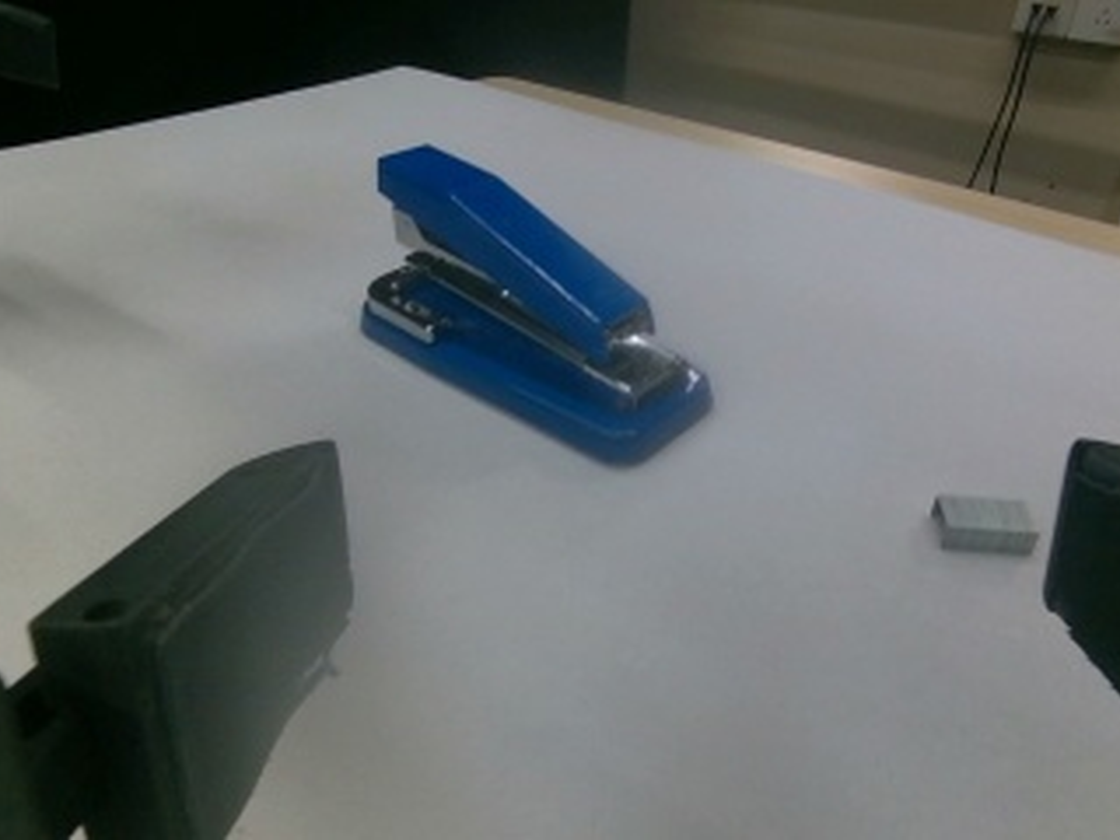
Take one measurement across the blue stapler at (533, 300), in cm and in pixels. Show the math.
Physical span ≈ 5.7 cm
Endpoints: (480, 393), (570, 239)
Span in the image = √((570 − 480)² + (393 − 239)²) = 178 px
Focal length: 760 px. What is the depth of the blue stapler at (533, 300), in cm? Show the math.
Distance = focal length × physical span / span in the image = 760 × 5.7 / 178 = 24.3 cm
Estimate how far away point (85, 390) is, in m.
0.251
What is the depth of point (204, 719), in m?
0.060
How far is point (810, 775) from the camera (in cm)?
15.0
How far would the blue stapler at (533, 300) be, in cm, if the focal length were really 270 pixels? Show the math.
Distance = focal length × physical span / span in the image = 270 × 5.7 / 178 = 8.6 cm
